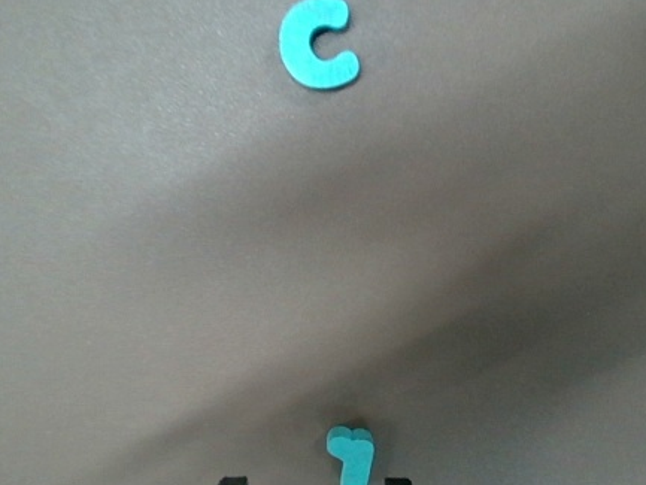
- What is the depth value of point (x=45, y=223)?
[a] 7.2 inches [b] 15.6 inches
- a
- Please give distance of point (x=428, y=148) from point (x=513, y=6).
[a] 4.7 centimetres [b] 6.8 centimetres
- a
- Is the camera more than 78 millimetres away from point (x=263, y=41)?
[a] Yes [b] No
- a
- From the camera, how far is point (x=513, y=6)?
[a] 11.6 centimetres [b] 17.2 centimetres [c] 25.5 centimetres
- b
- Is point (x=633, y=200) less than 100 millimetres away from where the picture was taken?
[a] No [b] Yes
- a
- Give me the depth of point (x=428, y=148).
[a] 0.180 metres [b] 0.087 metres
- a
